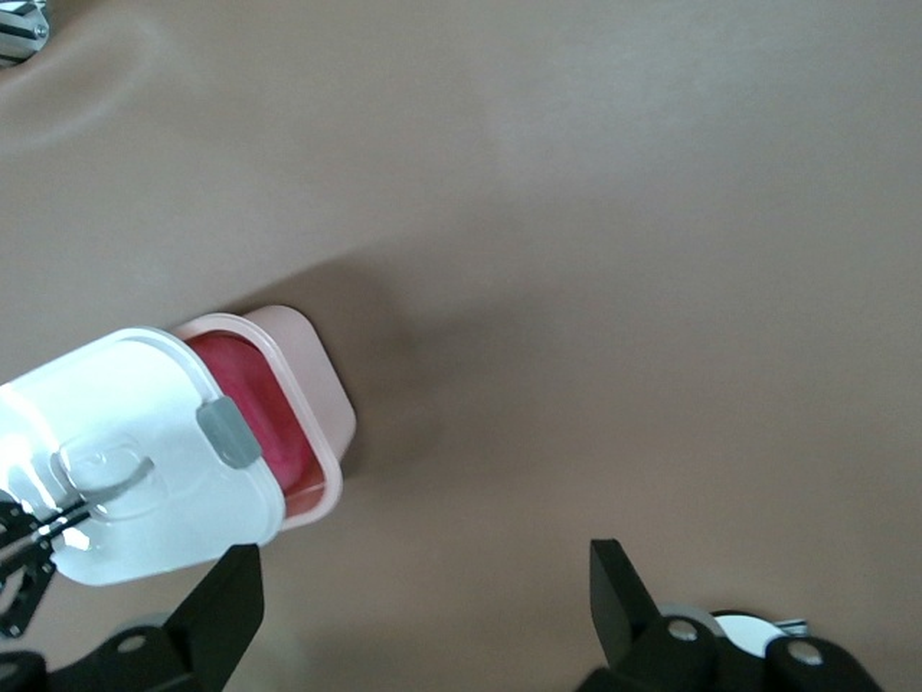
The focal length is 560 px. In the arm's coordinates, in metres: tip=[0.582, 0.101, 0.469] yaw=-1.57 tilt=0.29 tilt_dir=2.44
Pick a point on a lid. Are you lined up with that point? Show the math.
Lid: at (128, 462)
Going straight down, the gripper lands at: (530, 263)
Gap right in the picture: about -0.334 m
Gap up in the picture: about -0.143 m
Picture right, in the arm's axes = (cos(yaw), sin(yaw)) = (cos(-1.57), sin(-1.57)) = (0.001, -1.000)
Picture up, in the arm's axes = (-sin(yaw), cos(yaw)) = (1.000, 0.001)
Move = gap right * picture right + gap up * picture up = -0.334 * (0.001, -1.000) + (-0.143) * (1.000, 0.001) = (-0.143, 0.334) m
Goal = tip + move = (0.582, 0.101) + (-0.143, 0.334) = (0.439, 0.435) m
Distance to move = sqrt((-0.143)^2 + 0.334^2) = 0.363 m
Lined up (within 0.02 m)? 0.363 >= 0.02, so no
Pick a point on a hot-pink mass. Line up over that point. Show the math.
Hot-pink mass: at (254, 388)
Going straight down, the gripper lands at: (530, 263)
Gap right in the picture: about -0.243 m
Gap up in the picture: about -0.094 m
Picture right, in the arm's axes = (cos(yaw), sin(yaw)) = (cos(-1.57), sin(-1.57)) = (0.001, -1.000)
Picture up, in the arm's axes = (-sin(yaw), cos(yaw)) = (1.000, 0.001)
Move = gap right * picture right + gap up * picture up = -0.243 * (0.001, -1.000) + (-0.094) * (1.000, 0.001) = (-0.094, 0.243) m
Goal = tip + move = (0.582, 0.101) + (-0.094, 0.243) = (0.488, 0.344) m
Distance to move = sqrt((-0.094)^2 + 0.243^2) = 0.261 m
Lined up already (within 0.02 m)? 0.261 >= 0.02, so no
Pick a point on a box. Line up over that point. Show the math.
Box: at (320, 397)
Going straight down, the gripper lands at: (530, 263)
Gap right in the picture: about -0.210 m
Gap up in the picture: about -0.130 m
Picture right, in the arm's axes = (cos(yaw), sin(yaw)) = (cos(-1.57), sin(-1.57)) = (0.001, -1.000)
Picture up, in the arm's axes = (-sin(yaw), cos(yaw)) = (1.000, 0.001)
Move = gap right * picture right + gap up * picture up = -0.210 * (0.001, -1.000) + (-0.130) * (1.000, 0.001) = (-0.130, 0.210) m
Goal = tip + move = (0.582, 0.101) + (-0.130, 0.210) = (0.452, 0.311) m
Distance to move = sqrt((-0.130)^2 + 0.210^2) = 0.247 m
Lined up already (within 0.02 m)? 0.247 >= 0.02, so no
